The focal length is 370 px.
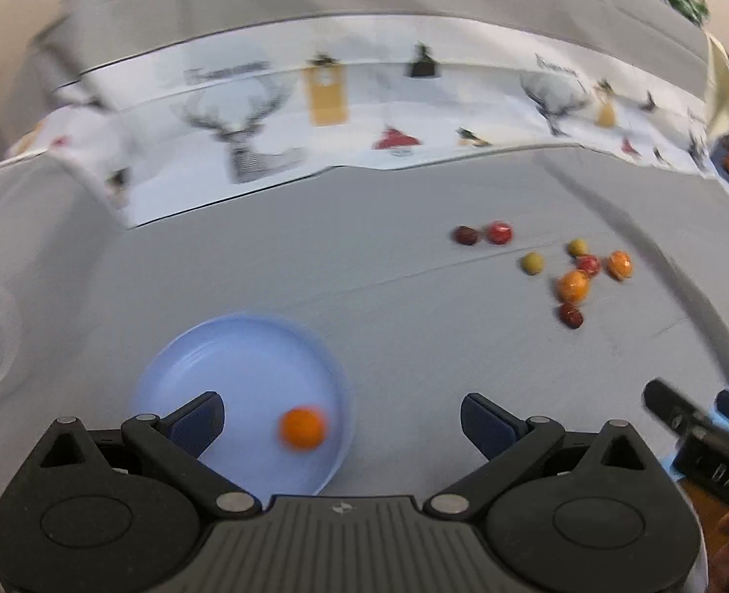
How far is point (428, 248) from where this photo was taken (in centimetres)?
43.4

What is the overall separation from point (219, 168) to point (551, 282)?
0.502 m

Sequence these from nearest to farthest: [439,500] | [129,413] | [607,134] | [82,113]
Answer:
[439,500], [129,413], [82,113], [607,134]

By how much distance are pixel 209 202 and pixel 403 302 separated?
315 mm

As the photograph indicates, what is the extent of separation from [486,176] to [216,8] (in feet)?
1.657

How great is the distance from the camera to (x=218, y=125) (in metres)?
0.510

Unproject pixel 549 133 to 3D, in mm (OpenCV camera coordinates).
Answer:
(375, -328, 613)

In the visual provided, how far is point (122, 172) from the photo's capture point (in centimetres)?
44.5

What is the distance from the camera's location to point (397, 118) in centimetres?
57.7

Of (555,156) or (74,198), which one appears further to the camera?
(555,156)

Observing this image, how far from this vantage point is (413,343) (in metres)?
0.357

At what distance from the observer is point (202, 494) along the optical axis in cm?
5.8

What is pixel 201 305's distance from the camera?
0.374m

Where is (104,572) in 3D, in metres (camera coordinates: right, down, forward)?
(-0.038, 0.041, 0.032)

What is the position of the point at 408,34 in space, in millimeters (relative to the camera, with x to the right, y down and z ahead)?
(77, -427, 481)

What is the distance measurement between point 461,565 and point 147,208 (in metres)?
0.569

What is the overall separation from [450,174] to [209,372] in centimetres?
43.4

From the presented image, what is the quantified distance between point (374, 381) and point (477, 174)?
0.375m

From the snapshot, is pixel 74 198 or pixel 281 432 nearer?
pixel 281 432

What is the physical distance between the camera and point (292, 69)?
19.58 inches

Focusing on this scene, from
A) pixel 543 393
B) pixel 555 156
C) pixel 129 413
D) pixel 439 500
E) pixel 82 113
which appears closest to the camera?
pixel 439 500

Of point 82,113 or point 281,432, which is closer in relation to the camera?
point 281,432

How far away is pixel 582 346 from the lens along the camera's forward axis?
35.7cm
